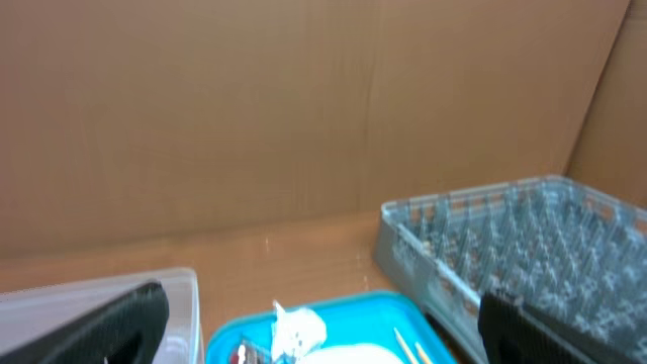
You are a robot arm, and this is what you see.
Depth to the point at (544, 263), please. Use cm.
59.4

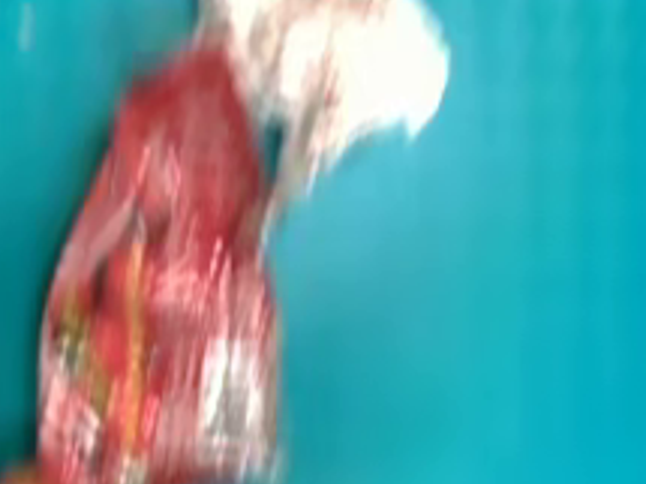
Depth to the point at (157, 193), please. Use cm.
28.7

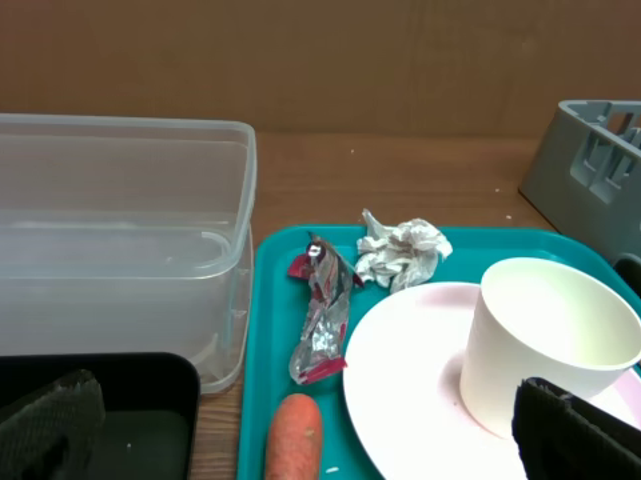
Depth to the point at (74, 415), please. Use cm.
8.4

